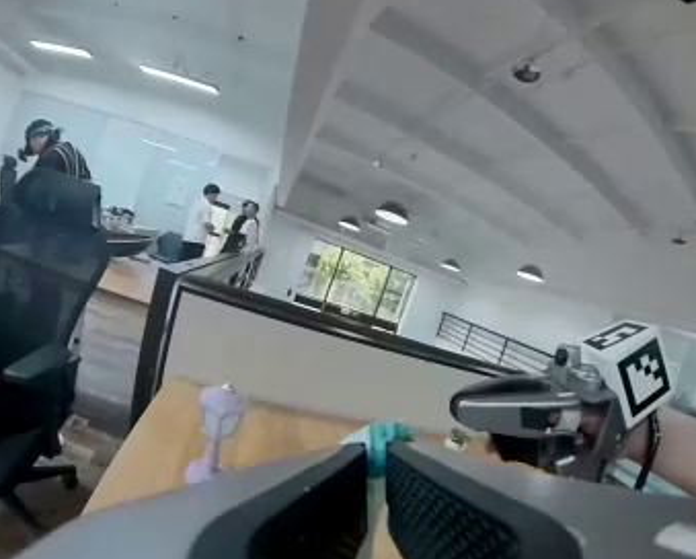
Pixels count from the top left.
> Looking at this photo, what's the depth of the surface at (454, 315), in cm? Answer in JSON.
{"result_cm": 687.3}
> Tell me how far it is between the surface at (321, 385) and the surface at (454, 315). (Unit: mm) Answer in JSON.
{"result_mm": 6546}
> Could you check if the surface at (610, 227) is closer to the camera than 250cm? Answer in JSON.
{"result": false}
